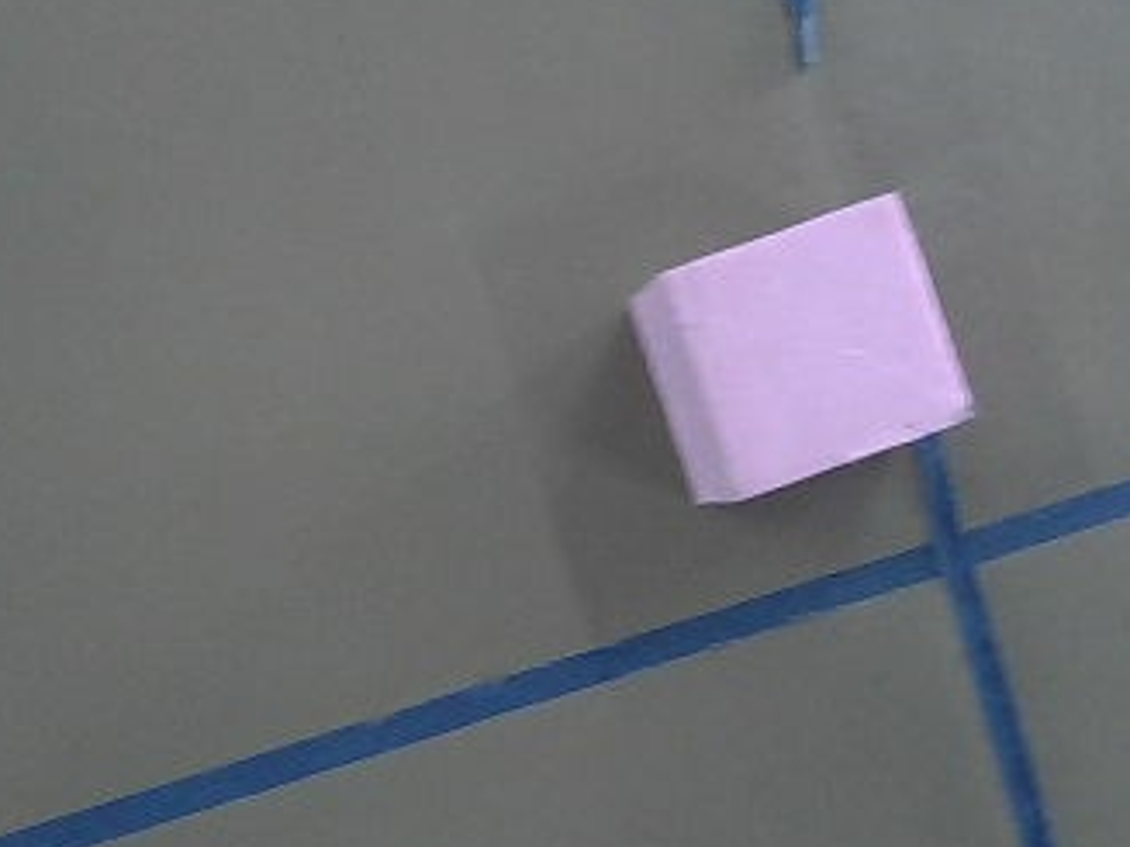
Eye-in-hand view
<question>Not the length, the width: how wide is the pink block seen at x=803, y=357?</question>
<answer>around 0.07 meters</answer>
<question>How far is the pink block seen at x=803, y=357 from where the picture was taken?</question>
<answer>around 0.38 meters</answer>
